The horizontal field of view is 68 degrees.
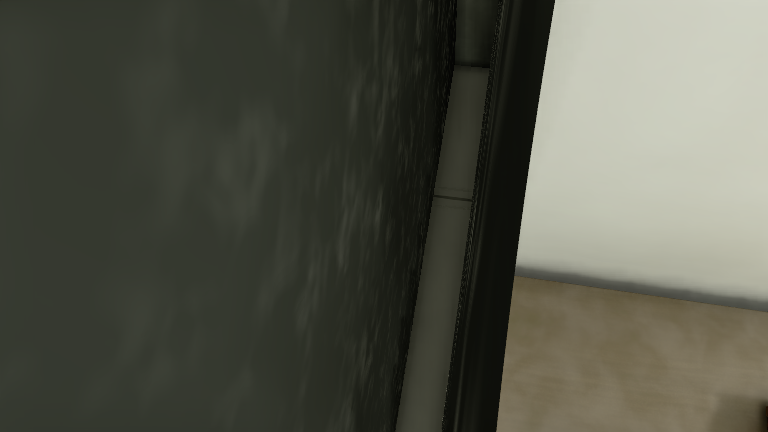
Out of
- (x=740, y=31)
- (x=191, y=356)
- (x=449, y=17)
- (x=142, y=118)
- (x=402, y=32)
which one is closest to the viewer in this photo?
(x=142, y=118)

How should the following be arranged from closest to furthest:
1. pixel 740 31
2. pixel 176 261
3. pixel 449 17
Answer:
pixel 176 261 → pixel 740 31 → pixel 449 17

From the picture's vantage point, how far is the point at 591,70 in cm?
30.9

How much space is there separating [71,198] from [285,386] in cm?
24.2

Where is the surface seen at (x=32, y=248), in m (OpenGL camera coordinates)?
(-0.081, -0.008, -0.133)

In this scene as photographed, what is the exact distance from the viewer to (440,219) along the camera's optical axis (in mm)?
1467

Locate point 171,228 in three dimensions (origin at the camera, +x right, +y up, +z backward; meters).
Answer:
(-0.072, -0.004, -0.195)

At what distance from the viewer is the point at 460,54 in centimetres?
160.3

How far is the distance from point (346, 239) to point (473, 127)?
1.146 meters

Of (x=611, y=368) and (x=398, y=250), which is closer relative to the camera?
(x=611, y=368)

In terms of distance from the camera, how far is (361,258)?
56.5cm

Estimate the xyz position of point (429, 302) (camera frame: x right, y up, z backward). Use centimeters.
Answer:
(11.0, -20.8, -138.5)

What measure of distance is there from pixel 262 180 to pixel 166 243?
0.085 m

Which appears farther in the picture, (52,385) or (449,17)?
(449,17)

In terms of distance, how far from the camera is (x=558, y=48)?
11.73 inches

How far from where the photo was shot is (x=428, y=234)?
1453 millimetres

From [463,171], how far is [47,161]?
1.414 m

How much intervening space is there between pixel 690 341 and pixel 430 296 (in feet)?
2.764

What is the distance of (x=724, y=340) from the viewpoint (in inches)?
22.49

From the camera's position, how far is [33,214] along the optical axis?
132 mm

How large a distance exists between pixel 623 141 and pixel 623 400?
0.308m

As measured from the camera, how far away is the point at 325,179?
1.272 feet
